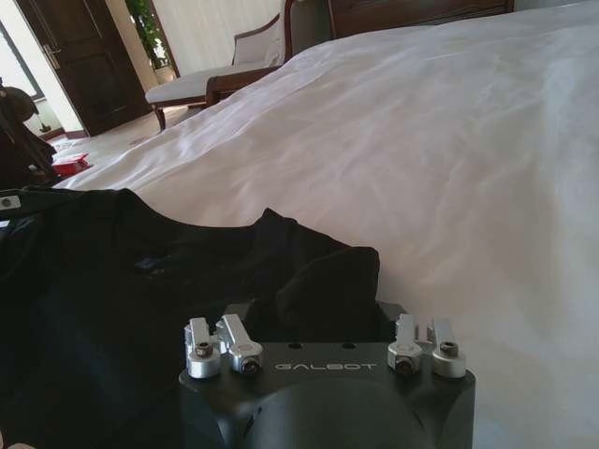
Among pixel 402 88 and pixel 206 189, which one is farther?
pixel 402 88

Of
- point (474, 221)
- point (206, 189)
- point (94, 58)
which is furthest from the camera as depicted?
point (94, 58)

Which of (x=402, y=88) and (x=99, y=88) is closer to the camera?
(x=402, y=88)

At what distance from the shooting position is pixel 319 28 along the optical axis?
9.180 feet

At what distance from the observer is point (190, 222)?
1.119 feet

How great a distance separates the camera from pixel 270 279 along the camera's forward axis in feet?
0.803

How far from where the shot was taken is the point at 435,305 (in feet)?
0.668

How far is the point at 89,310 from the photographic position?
0.807 feet

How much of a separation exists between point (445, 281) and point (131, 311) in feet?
0.657

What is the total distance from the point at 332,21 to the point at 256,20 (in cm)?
108.0

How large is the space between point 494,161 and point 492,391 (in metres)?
0.212

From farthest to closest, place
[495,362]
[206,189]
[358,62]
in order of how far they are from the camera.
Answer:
[358,62], [206,189], [495,362]

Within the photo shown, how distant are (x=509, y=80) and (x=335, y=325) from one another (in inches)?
17.47

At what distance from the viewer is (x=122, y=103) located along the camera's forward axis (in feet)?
14.648

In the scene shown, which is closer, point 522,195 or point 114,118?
point 522,195

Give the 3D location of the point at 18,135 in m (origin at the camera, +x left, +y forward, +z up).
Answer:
(2.103, 2.755, 0.698)

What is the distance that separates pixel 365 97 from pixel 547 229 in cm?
38.7

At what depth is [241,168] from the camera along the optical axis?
16.77 inches

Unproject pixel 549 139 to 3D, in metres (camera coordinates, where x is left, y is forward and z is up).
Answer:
(-0.219, 0.313, 0.075)

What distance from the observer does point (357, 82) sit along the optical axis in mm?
643

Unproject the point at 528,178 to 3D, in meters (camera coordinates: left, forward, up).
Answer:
(-0.178, 0.277, 0.037)

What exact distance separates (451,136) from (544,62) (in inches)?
10.18

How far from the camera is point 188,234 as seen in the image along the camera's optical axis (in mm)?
308
